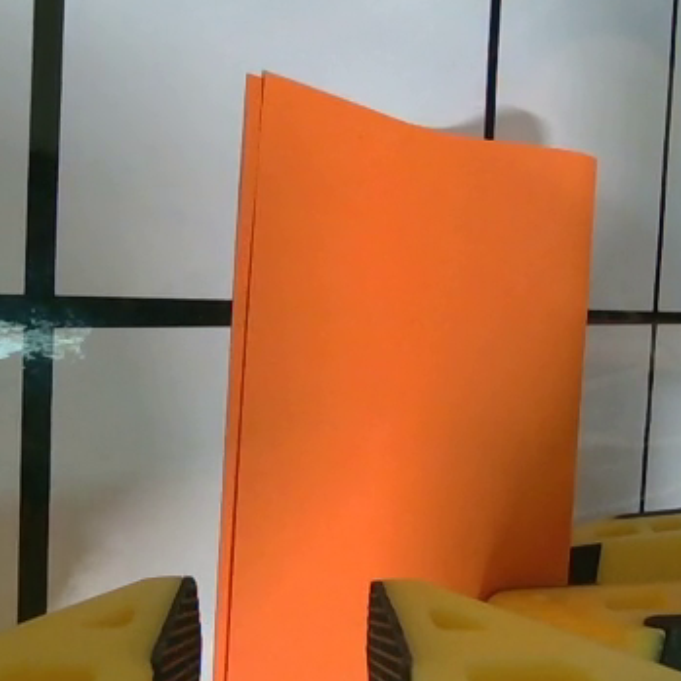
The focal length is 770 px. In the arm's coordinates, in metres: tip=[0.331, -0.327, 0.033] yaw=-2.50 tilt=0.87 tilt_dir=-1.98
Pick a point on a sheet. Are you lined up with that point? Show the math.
Sheet: pixel (404, 426)
Spot straight below the gripper: (165, 564)
Offset right in the picture: about 0.051 m
Offset up in the picture: about 0.013 m
Picture right, in the arm's axes = (cos(yaw), sin(yaw)) = (cos(-2.50), sin(-2.50)) = (-0.801, -0.598)
Picture up, in the arm's axes = (-sin(yaw), cos(yaw)) = (0.598, -0.801)
Move = offset right * picture right + offset up * picture up = 0.051 * (-0.801, -0.598) + 0.013 * (0.598, -0.801) = (-0.033, -0.041) m
Target = tip + move = (0.331, -0.327) + (-0.033, -0.041) = (0.298, -0.368) m
Length of the move = sqrt((-0.033)^2 + (-0.041)^2) = 0.053 m
Lined up (within 0.02 m)? 0.053 >= 0.02, so no
